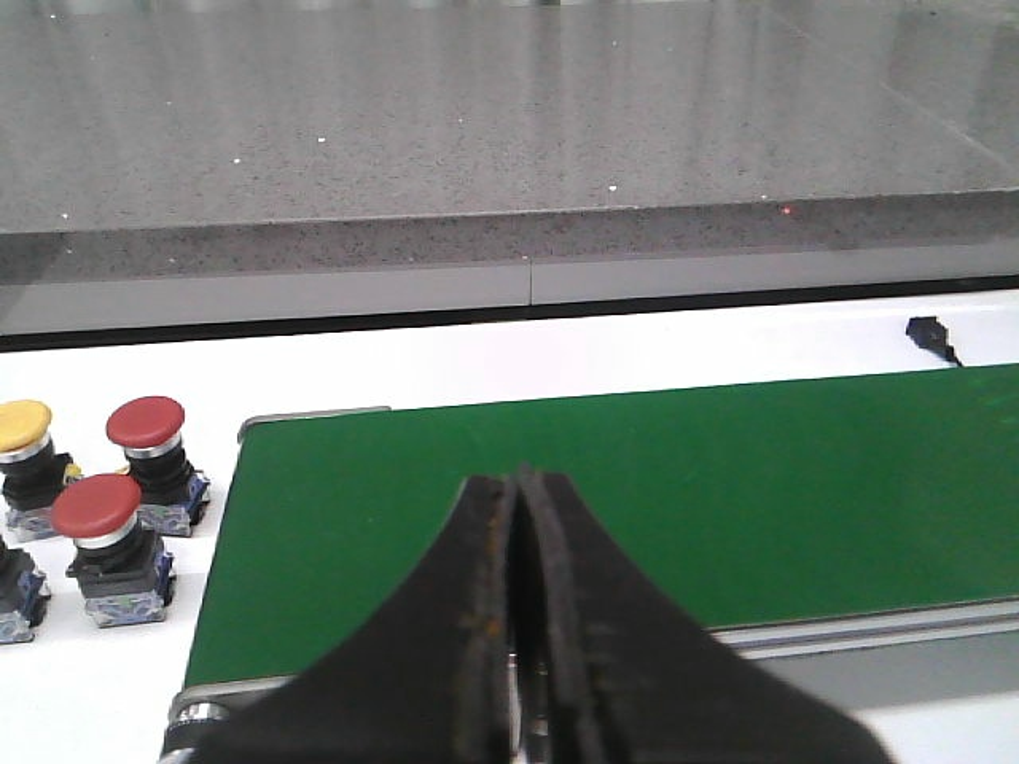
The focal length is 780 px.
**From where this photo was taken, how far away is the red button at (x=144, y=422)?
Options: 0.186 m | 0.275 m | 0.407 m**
0.407 m

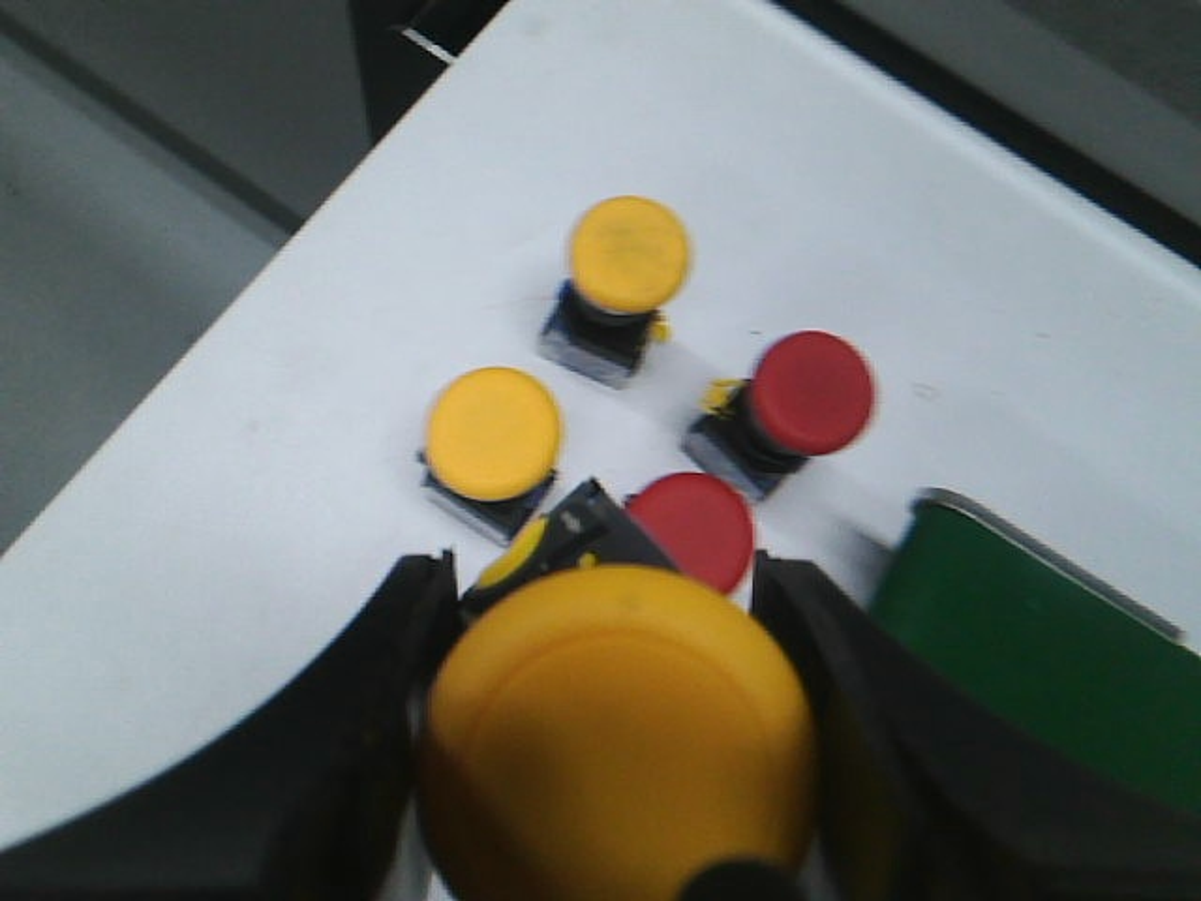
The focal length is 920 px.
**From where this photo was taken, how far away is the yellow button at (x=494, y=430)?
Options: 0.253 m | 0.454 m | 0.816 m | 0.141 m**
0.253 m

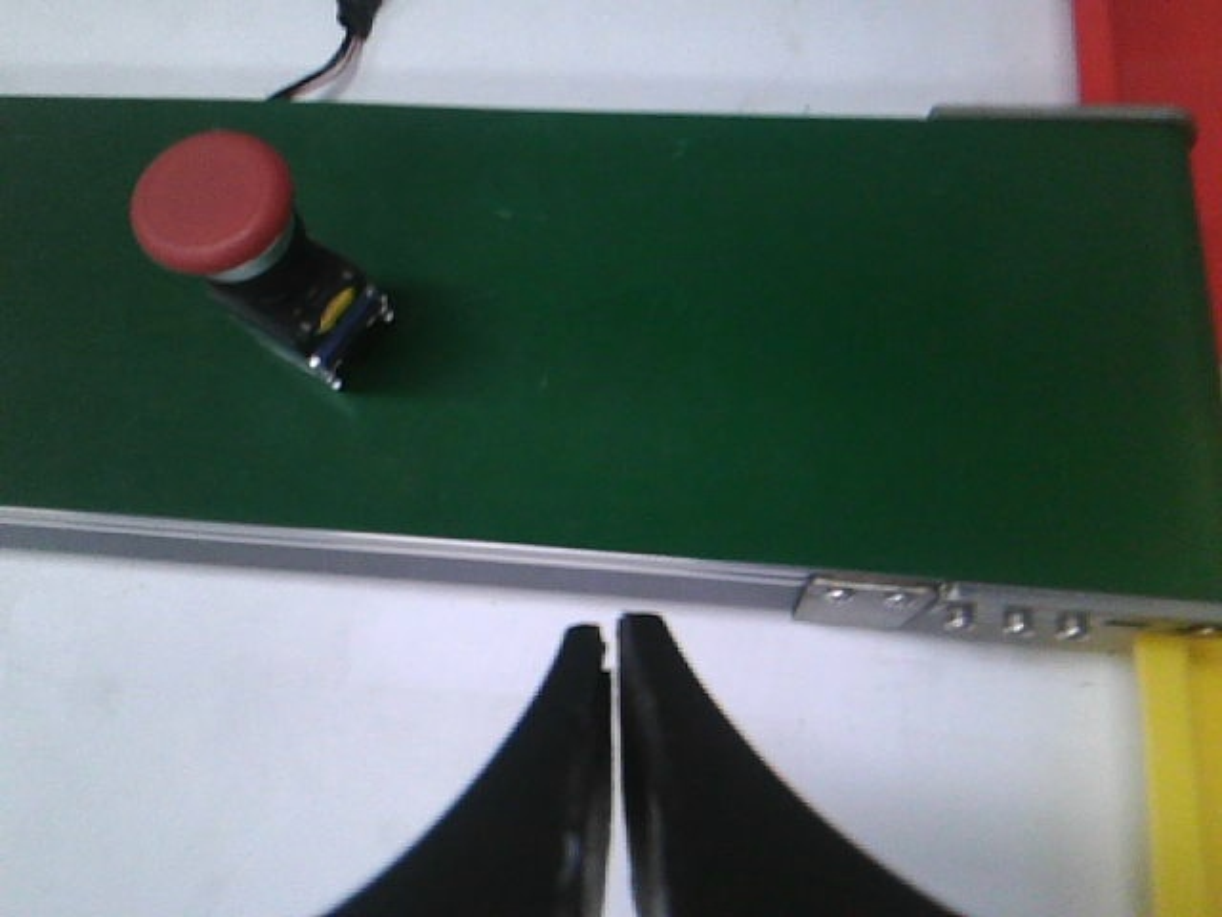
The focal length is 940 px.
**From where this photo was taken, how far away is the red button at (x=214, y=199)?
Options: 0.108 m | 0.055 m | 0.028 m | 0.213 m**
0.213 m

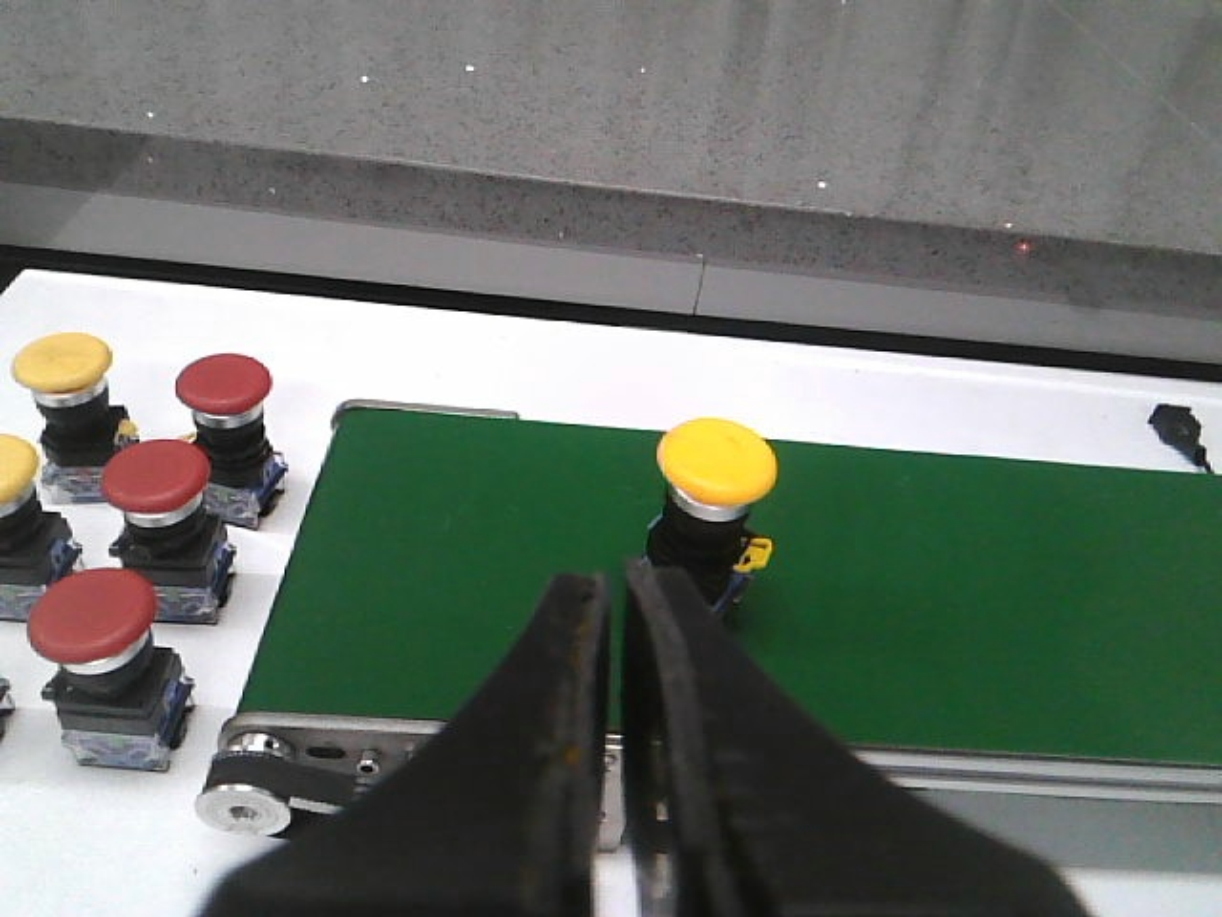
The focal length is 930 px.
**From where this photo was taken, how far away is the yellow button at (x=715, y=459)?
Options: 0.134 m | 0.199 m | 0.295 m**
0.295 m

